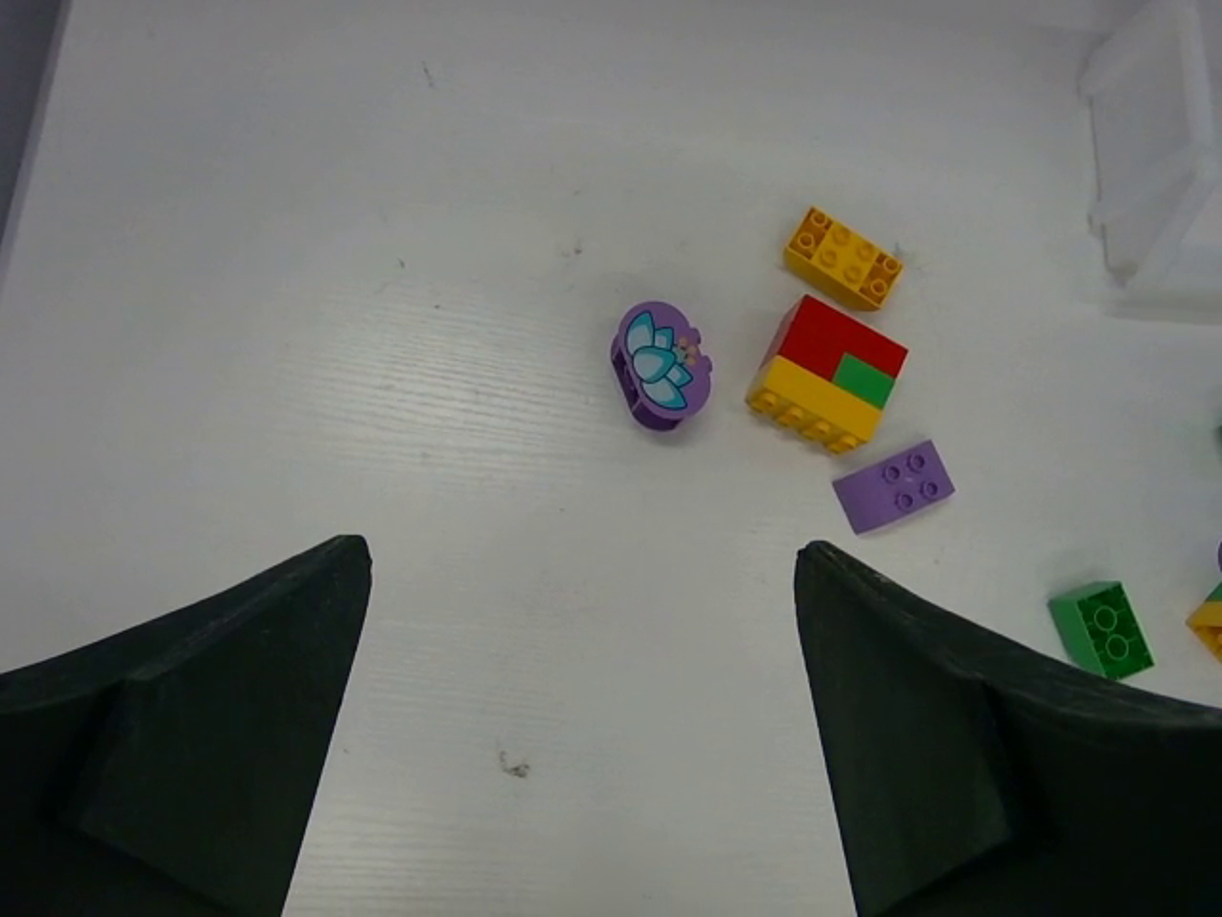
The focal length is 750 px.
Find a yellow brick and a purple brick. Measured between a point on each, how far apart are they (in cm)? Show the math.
Yellow brick: pixel (842, 256), depth ≈ 41.0 cm
Purple brick: pixel (894, 484), depth ≈ 39.1 cm
Difference across the image ≈ 12.7 cm
Depth difference = 41.0 − 39.1 = 1.9 cm
Straight-line distance = √(difference across the image² + depth difference²) = √(12.7² + 1.9²) = 12.8 cm
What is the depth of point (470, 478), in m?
0.384
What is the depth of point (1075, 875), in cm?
6.3
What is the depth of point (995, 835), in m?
0.071
